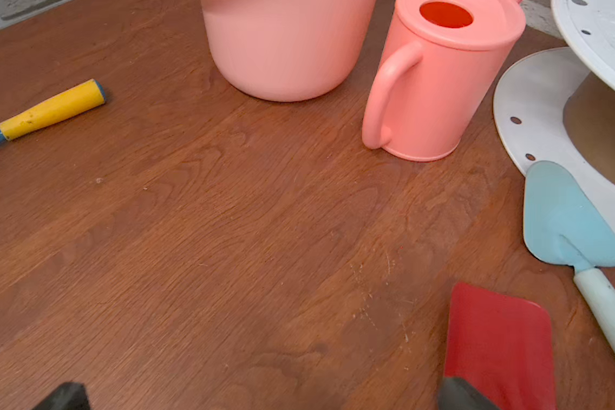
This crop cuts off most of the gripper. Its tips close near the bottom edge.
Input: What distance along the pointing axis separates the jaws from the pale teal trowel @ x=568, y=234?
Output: About 18.8 cm.
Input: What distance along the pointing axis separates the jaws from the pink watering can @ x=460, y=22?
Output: About 25.3 cm.
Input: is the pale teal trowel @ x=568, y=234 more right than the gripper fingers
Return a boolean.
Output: true
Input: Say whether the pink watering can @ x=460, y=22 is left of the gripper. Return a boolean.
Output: false
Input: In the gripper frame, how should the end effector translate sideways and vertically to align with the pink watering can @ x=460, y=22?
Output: 15.2 cm to the right, 7.3 cm up.
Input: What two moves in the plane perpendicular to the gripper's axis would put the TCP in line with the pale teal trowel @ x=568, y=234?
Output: 24.2 cm to the right, 6.9 cm down.
